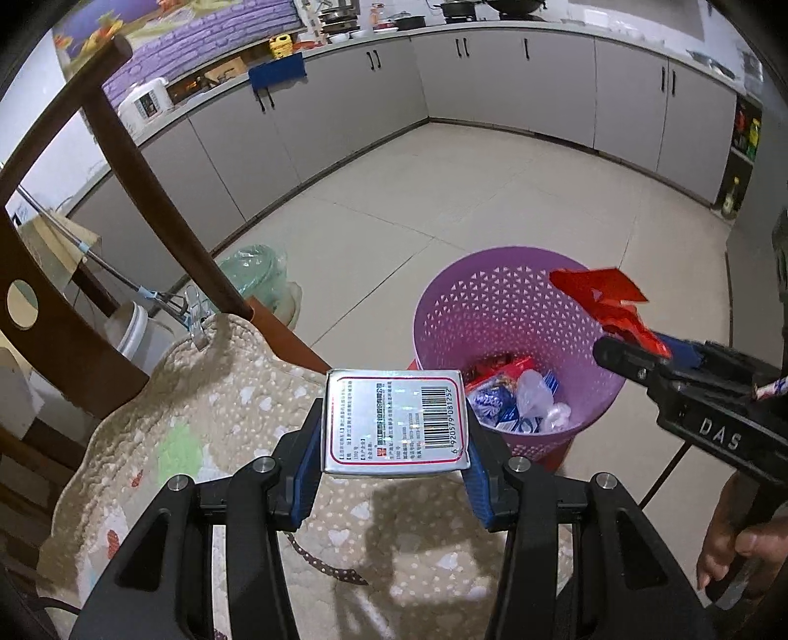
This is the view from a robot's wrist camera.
The breadth of the flat silver box is about 44 mm.
The estimated depth of the flat silver box from the camera is 86 mm.
From the camera's viewpoint, the farther of the bin and the beige cushion is the bin.
Judging by eye, the red bag is 137 mm from the camera.
